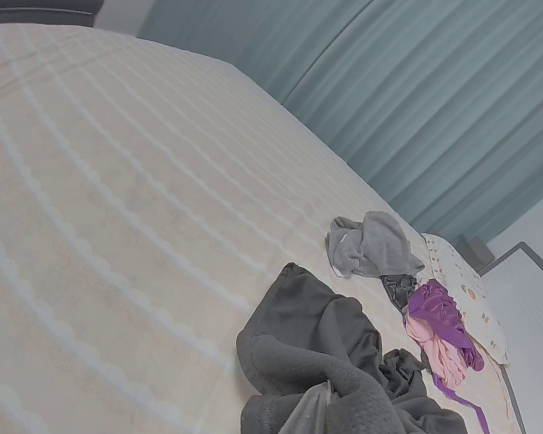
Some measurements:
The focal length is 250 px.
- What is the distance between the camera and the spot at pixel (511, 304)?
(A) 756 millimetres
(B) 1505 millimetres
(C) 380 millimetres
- (A)
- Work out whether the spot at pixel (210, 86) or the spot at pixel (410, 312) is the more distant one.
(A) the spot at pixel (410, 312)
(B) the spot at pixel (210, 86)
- (B)
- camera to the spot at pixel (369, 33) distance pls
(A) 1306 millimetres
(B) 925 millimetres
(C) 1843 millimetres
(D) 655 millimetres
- (A)
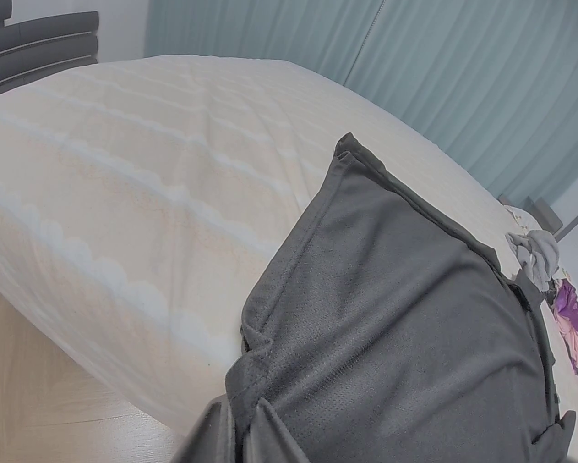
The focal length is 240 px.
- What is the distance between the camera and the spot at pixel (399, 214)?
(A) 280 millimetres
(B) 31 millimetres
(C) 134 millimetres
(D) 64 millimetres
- (A)
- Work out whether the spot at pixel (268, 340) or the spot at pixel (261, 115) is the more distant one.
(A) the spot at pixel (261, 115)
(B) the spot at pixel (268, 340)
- (A)
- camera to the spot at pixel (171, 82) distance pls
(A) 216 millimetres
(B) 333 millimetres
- (B)
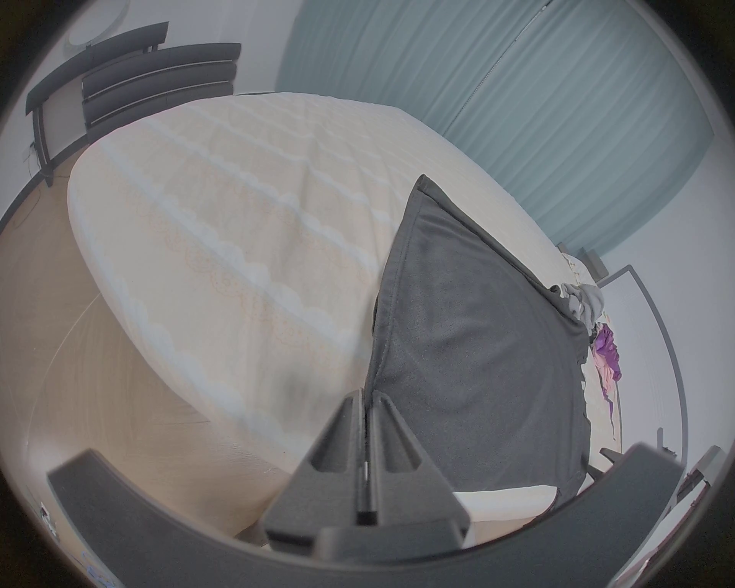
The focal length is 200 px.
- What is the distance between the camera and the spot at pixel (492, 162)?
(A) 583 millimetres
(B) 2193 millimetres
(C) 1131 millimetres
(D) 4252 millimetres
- (C)
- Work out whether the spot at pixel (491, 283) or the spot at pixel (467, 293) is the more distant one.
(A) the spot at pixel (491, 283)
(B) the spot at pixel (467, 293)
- (A)
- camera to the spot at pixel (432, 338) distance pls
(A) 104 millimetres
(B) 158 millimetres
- (B)
